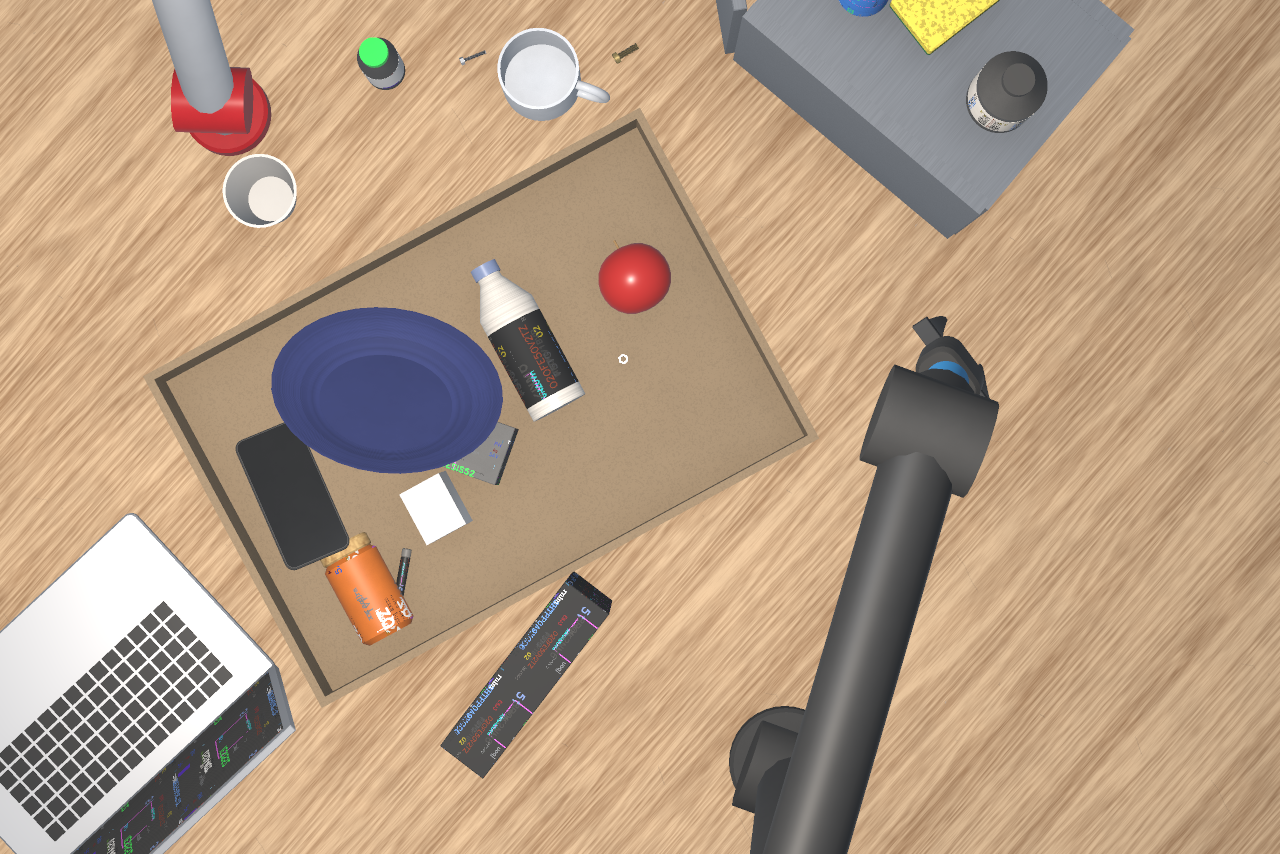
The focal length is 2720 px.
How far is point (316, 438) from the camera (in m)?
2.780
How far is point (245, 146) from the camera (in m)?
2.932
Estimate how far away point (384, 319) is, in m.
2.910
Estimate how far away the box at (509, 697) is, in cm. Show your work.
True span ≈ 22.3 cm
Edge pixels: (461, 761), (594, 588)
Span in pixels = √((594 − 461)² + (761 − 588)²) = 218 px
Depth = focal length × true span / span in pixels = 2720 × 22.3 / 218 = 278.2 cm
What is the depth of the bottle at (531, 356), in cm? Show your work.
True span ≈ 17.6 cm
Edge pixels: (482, 264), (559, 407)
Span in pixels = √((559 − 482)² + (407 − 264)²) = 162 px
Depth = focal length × true span / span in pixels = 2720 × 17.6 / 162 = 295.5 cm
